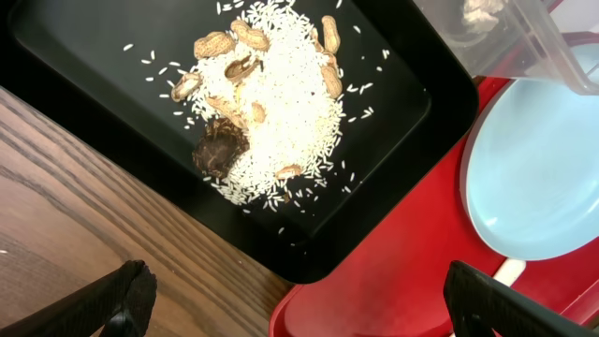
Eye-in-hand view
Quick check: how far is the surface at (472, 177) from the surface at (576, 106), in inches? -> 4.2in
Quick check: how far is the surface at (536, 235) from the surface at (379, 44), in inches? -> 9.4in
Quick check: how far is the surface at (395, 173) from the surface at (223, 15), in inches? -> 6.4in
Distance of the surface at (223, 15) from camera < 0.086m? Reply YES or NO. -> NO
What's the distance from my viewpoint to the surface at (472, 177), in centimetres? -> 25.9cm
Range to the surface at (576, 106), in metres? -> 0.256m
